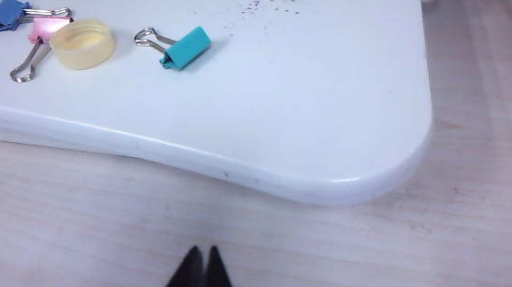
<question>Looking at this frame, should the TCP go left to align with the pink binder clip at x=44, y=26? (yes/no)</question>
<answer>Yes.</answer>
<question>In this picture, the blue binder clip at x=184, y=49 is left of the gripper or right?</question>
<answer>Left.</answer>
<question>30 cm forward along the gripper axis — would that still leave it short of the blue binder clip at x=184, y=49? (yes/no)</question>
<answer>No.</answer>
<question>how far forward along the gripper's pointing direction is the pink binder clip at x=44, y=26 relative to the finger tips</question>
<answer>174 mm.</answer>
